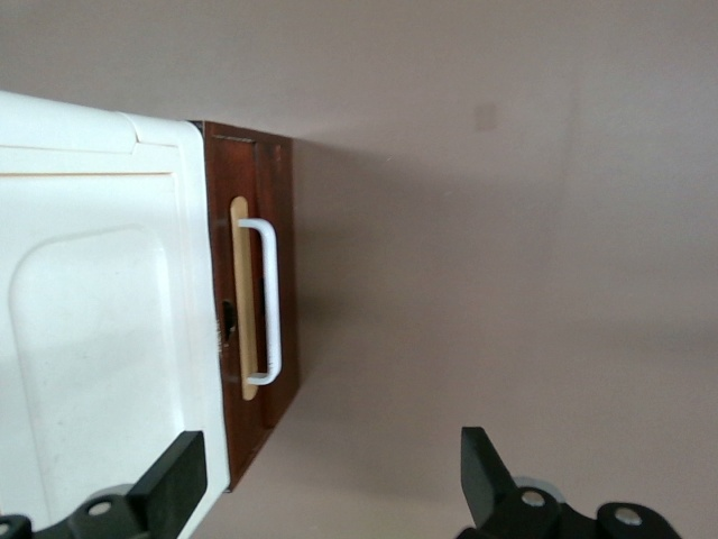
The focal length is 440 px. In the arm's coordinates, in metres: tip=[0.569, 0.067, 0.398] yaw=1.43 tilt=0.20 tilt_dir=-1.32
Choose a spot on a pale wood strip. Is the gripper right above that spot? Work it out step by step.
Pale wood strip: pixel (241, 297)
Going straight down, the gripper lands at: (410, 241)
Error right in the image ≈ -0.149 m
Error up in the image ≈ -0.029 m
Image right, in the arm's axes = (cos(yaw), sin(yaw)) = (cos(1.43), sin(1.43)) = (0.140, 0.990)
Image up, in the arm's axes = (-sin(yaw), cos(yaw)) = (-0.990, 0.140)
Move = error right * image right + error up * image up = -0.149 * (0.140, 0.990) + (-0.029) * (-0.990, 0.140) = (0.008, -0.152) m
Target = tip + move = (0.569, 0.067) + (0.008, -0.152) = (0.577, -0.085) m
Distance to move = sqrt(0.008^2 + (-0.152)^2) = 0.152 m
Lined up (within 0.02 m)? 0.152 >= 0.02, so no
